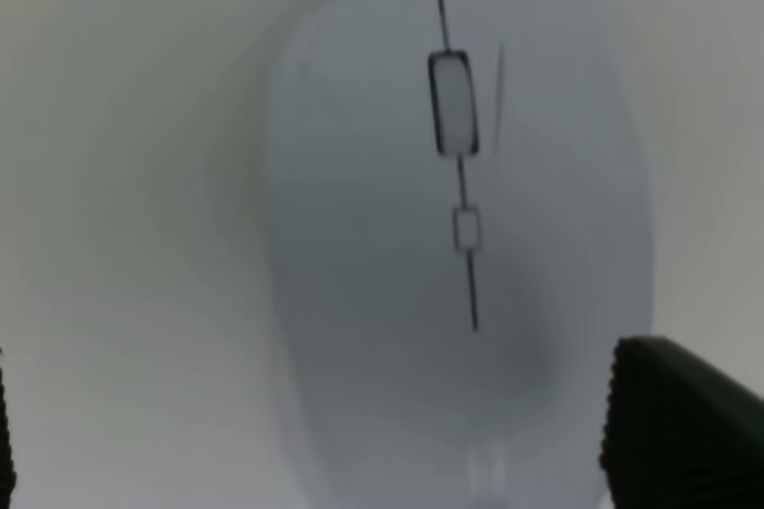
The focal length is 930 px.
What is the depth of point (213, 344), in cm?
16.5
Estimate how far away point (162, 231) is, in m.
0.163
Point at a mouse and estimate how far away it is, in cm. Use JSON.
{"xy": [460, 291], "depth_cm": 15.4}
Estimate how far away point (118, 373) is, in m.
0.165
